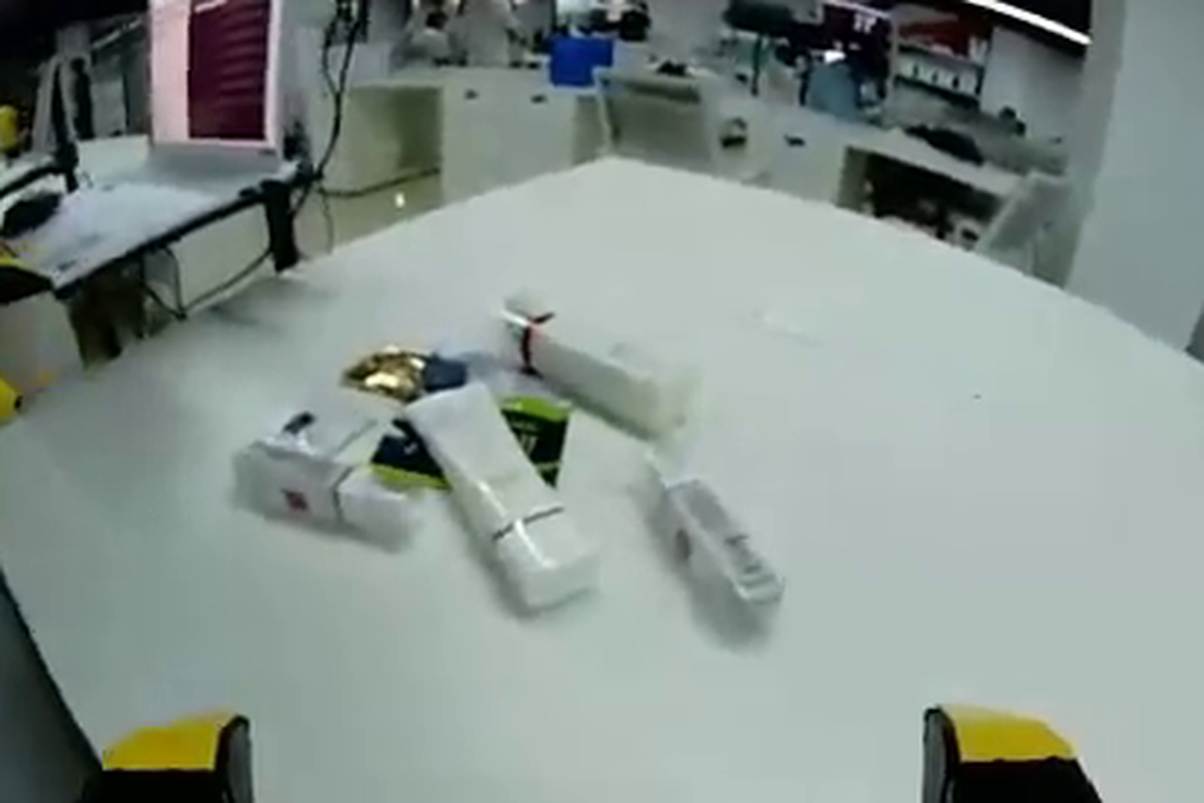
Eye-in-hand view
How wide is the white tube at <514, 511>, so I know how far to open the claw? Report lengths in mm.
Close to 45 mm.
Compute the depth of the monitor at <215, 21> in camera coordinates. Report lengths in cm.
It's 45.0 cm away.
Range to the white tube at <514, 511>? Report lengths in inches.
12.2 in from the camera.
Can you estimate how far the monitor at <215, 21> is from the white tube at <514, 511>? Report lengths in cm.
About 60.9 cm.
